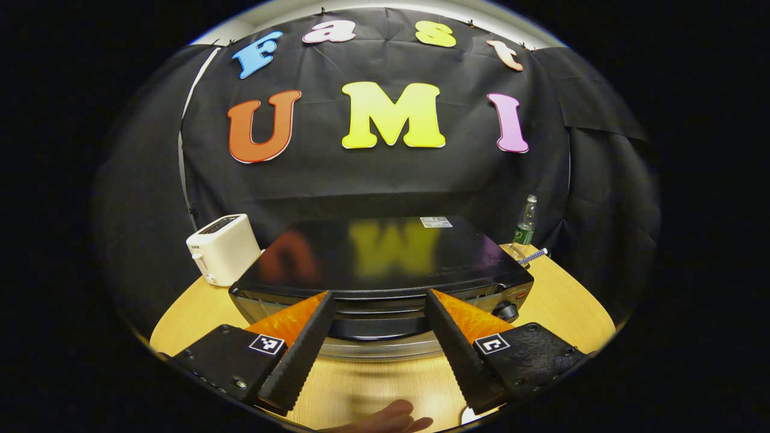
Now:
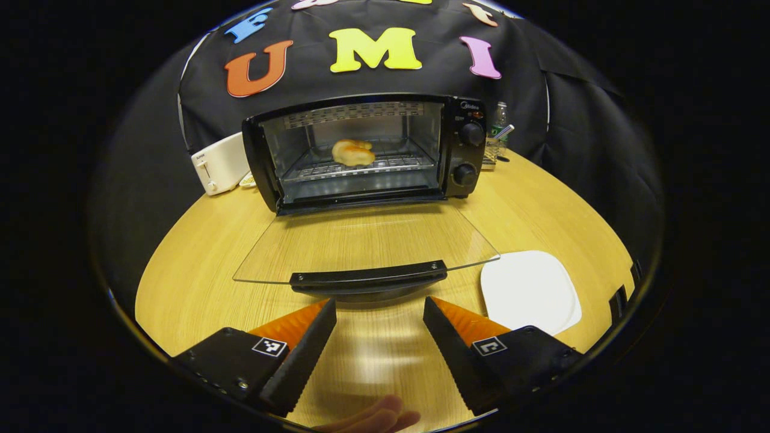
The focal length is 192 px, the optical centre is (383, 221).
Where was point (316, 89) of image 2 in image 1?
[326, 169]
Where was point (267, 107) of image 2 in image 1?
[272, 186]
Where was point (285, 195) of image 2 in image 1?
hidden
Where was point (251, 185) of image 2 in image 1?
hidden
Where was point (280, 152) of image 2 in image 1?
hidden
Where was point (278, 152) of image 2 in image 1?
hidden
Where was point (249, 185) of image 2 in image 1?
hidden
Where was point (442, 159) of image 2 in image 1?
hidden
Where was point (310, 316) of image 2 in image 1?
on the gripper
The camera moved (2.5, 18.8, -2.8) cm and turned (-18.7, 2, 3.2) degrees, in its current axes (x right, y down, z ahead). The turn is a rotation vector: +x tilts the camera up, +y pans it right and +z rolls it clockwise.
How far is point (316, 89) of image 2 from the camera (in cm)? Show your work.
In image 1: (326, 169)
Lens distortion: too large to triangulate
Depth ≈ 48.4 cm
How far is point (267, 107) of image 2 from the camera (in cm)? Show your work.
In image 1: (272, 186)
Lens distortion: too large to triangulate
Depth ≈ 48.1 cm
